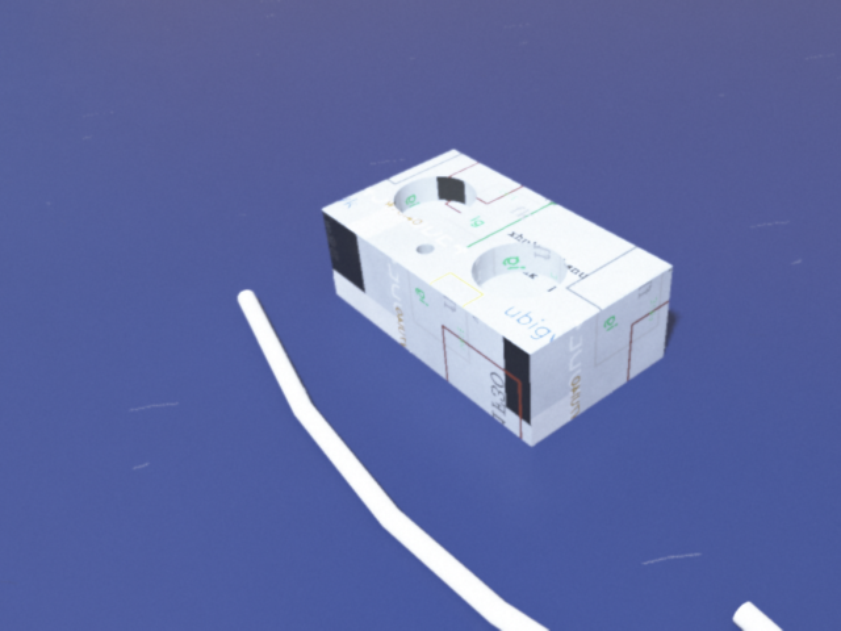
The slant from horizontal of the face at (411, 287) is 90°.
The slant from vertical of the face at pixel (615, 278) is 90°.
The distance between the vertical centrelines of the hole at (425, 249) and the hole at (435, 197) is 2.9cm.
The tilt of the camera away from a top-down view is 52°.
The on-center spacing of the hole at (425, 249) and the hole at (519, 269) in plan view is 3.0cm.
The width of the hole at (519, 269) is 2.7cm.
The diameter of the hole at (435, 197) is 2.7cm.
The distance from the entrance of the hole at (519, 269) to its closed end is 1.1cm.
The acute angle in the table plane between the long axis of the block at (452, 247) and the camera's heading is 34°.
